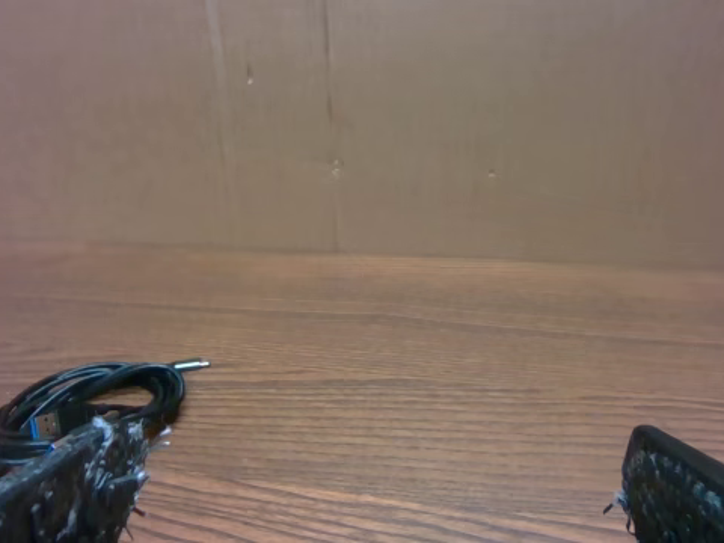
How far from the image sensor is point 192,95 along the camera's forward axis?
623 mm

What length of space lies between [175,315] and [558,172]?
18.13 inches

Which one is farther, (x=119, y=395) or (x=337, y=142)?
(x=337, y=142)

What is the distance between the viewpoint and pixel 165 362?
45.4 centimetres

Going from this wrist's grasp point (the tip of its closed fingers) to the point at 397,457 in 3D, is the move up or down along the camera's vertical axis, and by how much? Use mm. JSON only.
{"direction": "down", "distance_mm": 94}

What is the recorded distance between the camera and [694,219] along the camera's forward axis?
21.62 inches

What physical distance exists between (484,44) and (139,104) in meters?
0.438

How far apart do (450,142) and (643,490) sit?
0.530 meters

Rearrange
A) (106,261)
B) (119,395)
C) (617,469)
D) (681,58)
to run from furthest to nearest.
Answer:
(106,261) → (681,58) → (119,395) → (617,469)

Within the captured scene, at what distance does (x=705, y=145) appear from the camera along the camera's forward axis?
0.516 m

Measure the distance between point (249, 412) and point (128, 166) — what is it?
0.455 m

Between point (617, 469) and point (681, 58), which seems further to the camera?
point (681, 58)

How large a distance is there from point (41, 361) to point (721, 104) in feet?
2.389

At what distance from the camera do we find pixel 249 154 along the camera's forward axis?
638mm

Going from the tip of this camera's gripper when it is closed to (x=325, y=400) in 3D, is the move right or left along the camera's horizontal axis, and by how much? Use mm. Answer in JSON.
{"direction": "left", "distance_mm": 34}

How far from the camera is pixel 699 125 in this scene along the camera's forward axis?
0.509 m

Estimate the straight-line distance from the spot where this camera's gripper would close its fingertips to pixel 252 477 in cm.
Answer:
26.6

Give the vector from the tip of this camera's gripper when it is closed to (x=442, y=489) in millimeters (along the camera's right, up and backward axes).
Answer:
(47, -104, -214)

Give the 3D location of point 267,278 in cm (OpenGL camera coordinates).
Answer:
(-11.4, -0.8, -60.4)

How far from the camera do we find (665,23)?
1.572 ft

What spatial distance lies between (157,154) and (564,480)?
0.614m

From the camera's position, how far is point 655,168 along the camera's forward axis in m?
0.537

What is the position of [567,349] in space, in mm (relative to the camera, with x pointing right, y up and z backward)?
(189, -71, -438)

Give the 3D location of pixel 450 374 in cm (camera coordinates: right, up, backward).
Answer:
(7.5, -8.8, -41.4)

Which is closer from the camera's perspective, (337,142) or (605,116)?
(605,116)

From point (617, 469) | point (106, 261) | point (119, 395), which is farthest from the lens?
point (106, 261)

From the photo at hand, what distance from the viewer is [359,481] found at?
0.319m
